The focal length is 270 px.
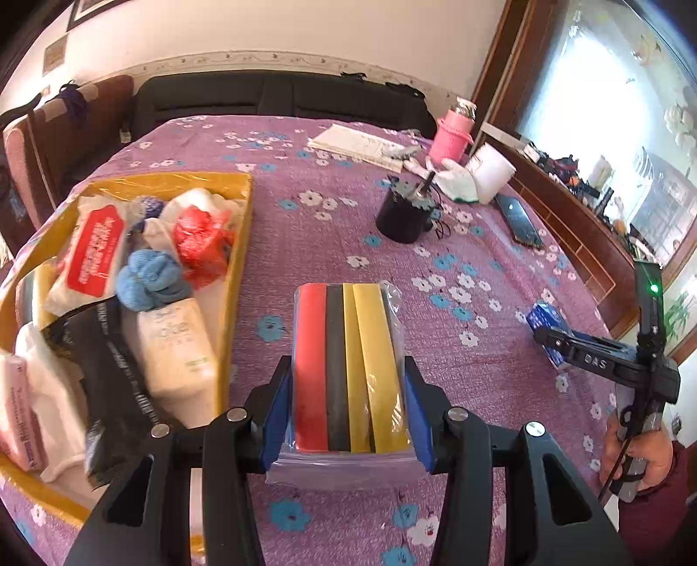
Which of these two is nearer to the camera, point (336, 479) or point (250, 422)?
point (250, 422)

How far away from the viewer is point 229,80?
101.9cm

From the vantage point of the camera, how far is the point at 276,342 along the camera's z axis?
0.605 ft

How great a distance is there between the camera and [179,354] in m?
0.14

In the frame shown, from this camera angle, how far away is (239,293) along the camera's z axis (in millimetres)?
205

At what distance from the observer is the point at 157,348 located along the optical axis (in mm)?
133

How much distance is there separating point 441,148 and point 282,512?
68.8 cm

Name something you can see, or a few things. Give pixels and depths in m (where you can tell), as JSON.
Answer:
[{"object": "yellow box", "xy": [238, 270]}, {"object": "blue cloth ball", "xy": [153, 281], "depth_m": 0.149}, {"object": "red bag", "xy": [198, 240], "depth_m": 0.181}, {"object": "pack", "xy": [543, 318], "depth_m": 0.237}]

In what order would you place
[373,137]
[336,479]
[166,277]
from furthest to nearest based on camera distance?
[373,137], [166,277], [336,479]

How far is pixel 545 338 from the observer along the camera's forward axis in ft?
0.72

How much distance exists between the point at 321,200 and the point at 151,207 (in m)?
0.20

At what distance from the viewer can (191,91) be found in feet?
3.20

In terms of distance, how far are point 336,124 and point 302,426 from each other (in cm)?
68.6

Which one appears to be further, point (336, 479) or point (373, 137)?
point (373, 137)

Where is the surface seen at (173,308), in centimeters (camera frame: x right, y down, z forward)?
(-11.8, 1.1, 15.4)

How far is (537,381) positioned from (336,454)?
23.4cm

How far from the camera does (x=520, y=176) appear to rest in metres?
0.97

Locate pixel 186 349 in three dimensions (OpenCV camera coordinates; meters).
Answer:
(-0.097, 0.034, 0.139)
